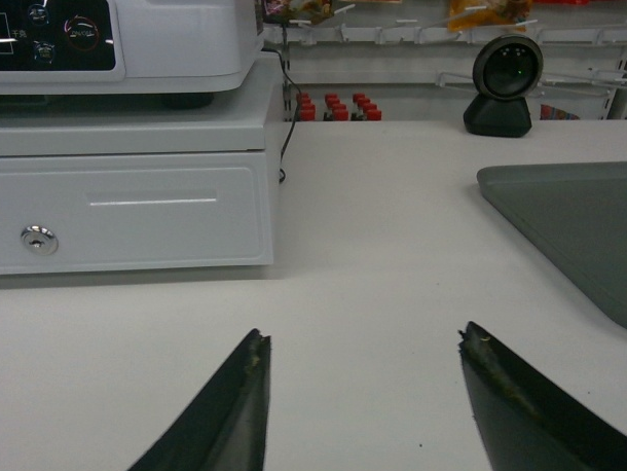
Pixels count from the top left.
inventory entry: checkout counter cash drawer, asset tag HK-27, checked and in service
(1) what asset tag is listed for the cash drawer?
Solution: asset tag HK-27
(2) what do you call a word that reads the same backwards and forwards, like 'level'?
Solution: a word like that is called a palindrome.
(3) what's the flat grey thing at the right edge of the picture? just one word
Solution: tray
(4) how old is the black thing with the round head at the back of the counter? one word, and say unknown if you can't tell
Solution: unknown
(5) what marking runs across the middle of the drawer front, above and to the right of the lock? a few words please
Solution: a thin horizontal line
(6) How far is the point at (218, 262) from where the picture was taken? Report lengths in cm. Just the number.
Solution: 28.7
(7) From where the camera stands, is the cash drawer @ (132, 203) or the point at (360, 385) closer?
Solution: point at (360, 385)
